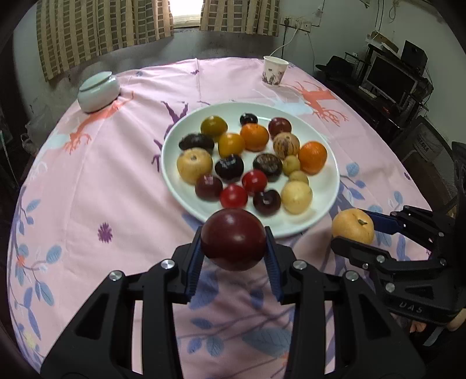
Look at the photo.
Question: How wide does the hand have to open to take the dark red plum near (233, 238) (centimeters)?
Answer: Maybe 3.8 cm.

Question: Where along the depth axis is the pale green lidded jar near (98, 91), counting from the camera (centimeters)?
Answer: 32.8 cm, roughly.

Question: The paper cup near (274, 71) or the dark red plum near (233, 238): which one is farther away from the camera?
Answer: I think the paper cup.

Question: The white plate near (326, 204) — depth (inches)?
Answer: 7.9 in.

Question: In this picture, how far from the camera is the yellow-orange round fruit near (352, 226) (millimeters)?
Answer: The depth is 124 mm.

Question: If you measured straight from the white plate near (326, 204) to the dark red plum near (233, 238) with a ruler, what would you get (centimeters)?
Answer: Somewhere around 15.8 cm.

